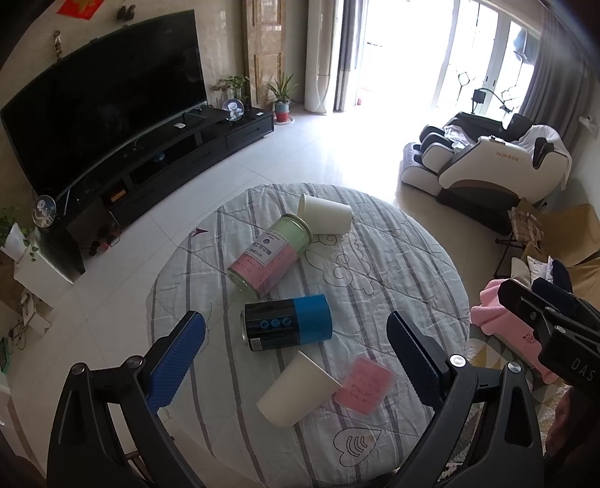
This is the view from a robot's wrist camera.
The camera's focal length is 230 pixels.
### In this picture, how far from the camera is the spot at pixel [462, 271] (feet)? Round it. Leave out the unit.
4

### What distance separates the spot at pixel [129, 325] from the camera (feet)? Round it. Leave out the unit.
3

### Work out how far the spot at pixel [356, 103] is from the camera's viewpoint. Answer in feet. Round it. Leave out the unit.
8

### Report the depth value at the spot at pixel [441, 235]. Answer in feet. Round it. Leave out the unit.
4

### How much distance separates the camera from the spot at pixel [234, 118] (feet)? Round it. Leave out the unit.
5

